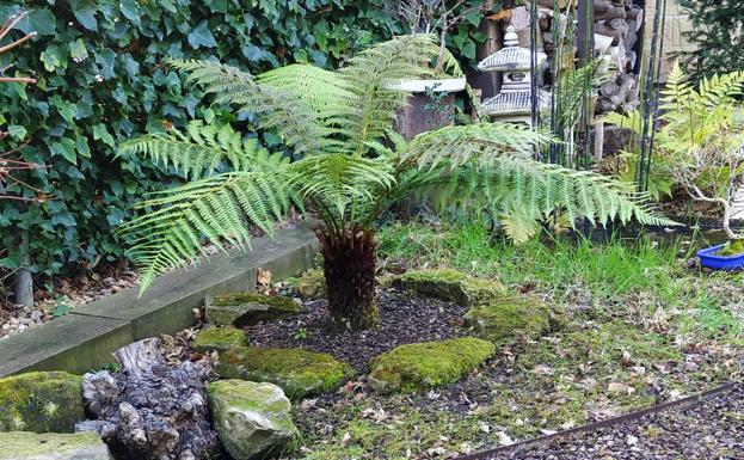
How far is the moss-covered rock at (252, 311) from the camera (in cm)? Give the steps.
Edge pixels: (204, 308), (301, 308)
Actual size: about 37.9 cm
Apparent size = 301 - 204 = 97 px
Focal length: about 810 px
Depth = focal length * actual size / apparent size = 810 * 37.9 / 97 = 316.5 cm
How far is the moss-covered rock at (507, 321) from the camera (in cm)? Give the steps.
Edge pixels: (465, 323), (551, 313)
Actual size: about 31.3 cm
Apparent size = sqrt((551 - 465)^2 + (323 - 313)^2) = 87 px
Depth = focal length * actual size / apparent size = 810 * 31.3 / 87 = 291.4 cm
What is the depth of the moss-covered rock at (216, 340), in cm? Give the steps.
Edge pixels: (191, 342), (248, 340)
Actual size: about 20.1 cm
Apparent size = sqrt((248 - 191)^2 + (342 - 340)^2) = 57 px
Depth = focal length * actual size / apparent size = 810 * 20.1 / 57 = 285.6 cm
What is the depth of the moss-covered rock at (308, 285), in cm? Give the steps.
Edge pixels: (291, 283), (325, 283)
Actual size: about 14.2 cm
Apparent size = 325 - 291 = 34 px
Depth = focal length * actual size / apparent size = 810 * 14.2 / 34 = 338.3 cm
